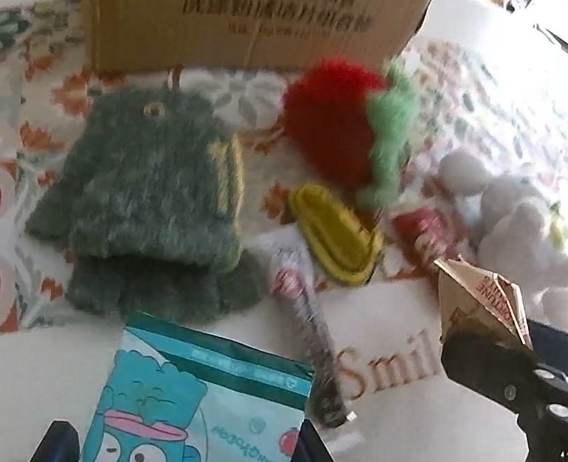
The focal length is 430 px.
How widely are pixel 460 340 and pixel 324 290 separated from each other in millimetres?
97

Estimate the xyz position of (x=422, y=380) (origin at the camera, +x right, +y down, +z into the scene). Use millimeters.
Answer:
(87, 84, 236)

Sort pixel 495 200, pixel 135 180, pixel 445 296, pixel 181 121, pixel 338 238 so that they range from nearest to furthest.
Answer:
pixel 445 296 < pixel 135 180 < pixel 181 121 < pixel 338 238 < pixel 495 200

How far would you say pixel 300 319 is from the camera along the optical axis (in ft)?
0.687

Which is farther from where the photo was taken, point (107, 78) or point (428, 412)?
point (107, 78)

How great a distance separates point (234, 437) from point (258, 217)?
16.9 cm

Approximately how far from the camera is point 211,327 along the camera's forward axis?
205 millimetres

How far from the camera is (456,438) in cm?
22.6

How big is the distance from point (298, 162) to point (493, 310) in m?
0.173

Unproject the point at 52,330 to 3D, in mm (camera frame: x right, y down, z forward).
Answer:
(-109, 45, 175)

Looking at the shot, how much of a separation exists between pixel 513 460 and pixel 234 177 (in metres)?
0.261

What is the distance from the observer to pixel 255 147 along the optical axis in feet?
0.928

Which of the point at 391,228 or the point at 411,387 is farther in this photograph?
the point at 391,228

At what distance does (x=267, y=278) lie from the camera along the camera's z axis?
0.229 metres

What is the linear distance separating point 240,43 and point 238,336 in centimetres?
21.4

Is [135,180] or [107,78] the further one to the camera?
[107,78]

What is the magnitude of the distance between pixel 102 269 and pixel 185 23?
18.0 cm

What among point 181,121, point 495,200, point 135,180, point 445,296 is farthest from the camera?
point 495,200

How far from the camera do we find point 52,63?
0.272m

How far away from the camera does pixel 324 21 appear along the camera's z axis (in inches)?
11.74

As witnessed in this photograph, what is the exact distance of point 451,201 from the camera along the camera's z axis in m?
0.326

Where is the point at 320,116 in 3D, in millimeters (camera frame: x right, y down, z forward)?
(25, -71, 255)

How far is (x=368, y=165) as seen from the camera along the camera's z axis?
10.15 inches
